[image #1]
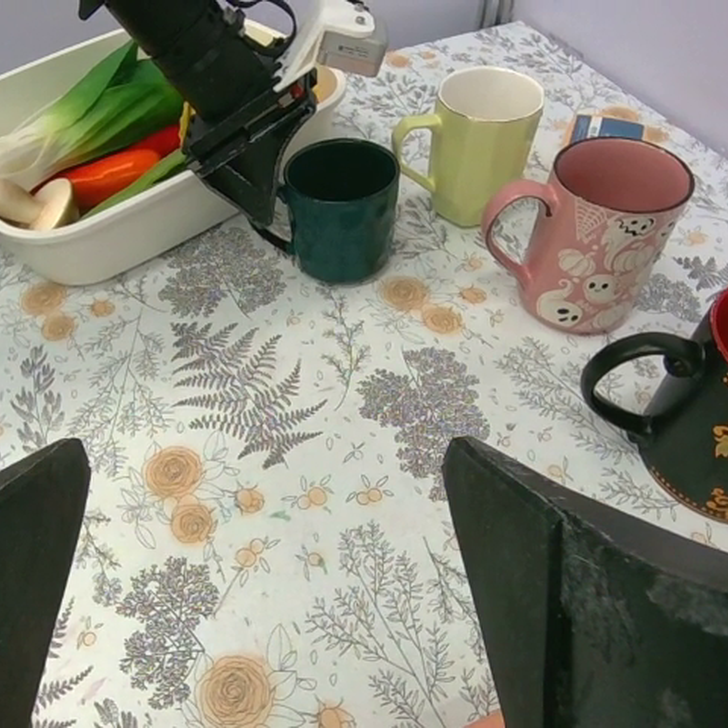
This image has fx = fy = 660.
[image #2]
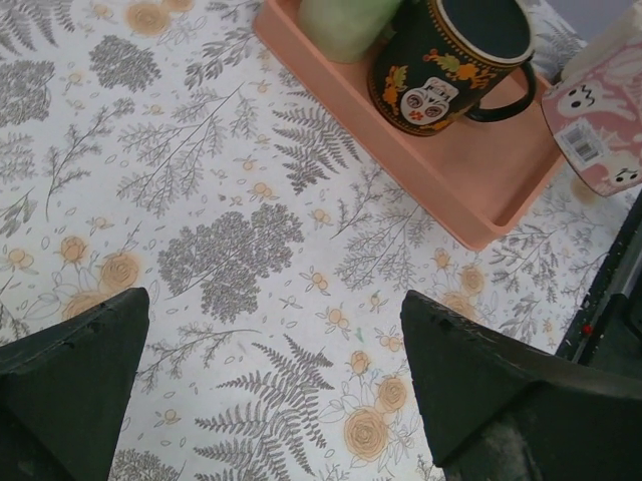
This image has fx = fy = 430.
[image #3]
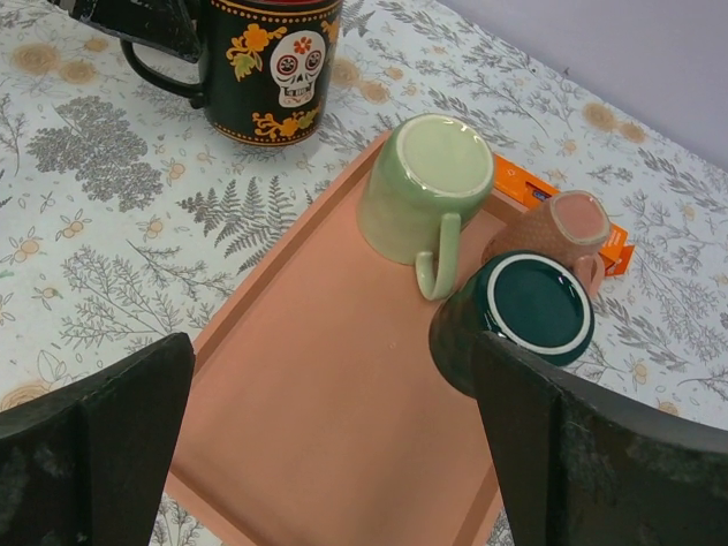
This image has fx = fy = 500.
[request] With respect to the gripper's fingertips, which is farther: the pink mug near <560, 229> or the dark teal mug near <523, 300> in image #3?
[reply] The pink mug
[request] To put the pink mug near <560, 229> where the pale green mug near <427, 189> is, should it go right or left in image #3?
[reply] Left
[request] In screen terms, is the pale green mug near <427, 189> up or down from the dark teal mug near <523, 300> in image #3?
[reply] Up
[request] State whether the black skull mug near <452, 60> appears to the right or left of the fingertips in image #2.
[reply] Right
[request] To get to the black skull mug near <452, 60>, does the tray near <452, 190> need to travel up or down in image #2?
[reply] Up
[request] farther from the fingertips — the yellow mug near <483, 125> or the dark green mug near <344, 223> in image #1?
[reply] The yellow mug
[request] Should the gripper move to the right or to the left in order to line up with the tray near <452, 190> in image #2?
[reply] Right
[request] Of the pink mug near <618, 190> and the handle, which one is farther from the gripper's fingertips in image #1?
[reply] The pink mug
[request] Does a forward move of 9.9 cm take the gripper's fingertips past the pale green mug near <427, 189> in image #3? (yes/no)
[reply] No
